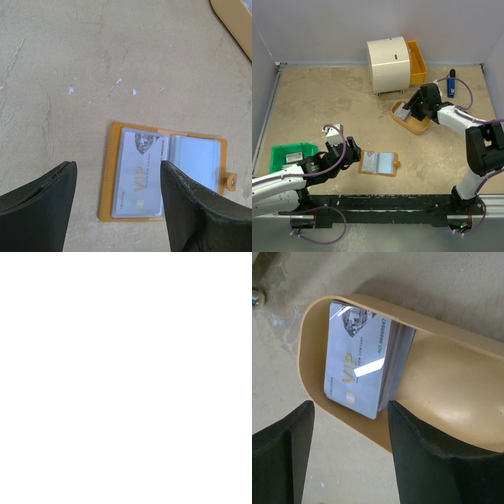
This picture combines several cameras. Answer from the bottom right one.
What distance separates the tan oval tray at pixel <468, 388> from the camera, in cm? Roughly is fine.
18 centimeters
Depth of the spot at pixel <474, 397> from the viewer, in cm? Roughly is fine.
17 centimeters
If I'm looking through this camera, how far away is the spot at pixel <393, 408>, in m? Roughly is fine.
0.13 meters
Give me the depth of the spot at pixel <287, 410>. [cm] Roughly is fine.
31 centimeters
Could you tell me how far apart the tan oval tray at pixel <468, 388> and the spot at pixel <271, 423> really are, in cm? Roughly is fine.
29 centimeters
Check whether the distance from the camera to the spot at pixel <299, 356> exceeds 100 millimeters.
yes
